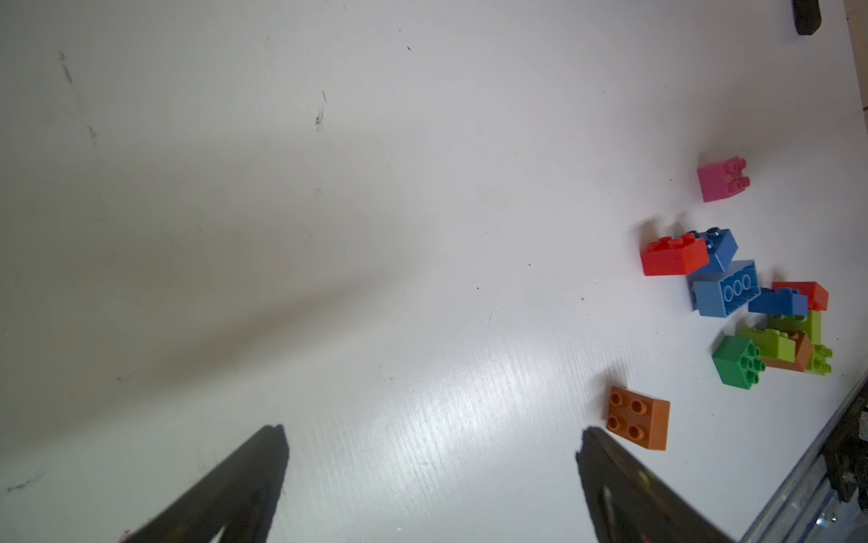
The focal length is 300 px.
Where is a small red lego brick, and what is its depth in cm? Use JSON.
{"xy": [670, 257], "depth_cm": 23.5}
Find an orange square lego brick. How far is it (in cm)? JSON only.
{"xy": [637, 419], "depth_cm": 22.0}
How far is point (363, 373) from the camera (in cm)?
16.5
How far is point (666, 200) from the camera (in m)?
0.27
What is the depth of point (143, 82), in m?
0.13
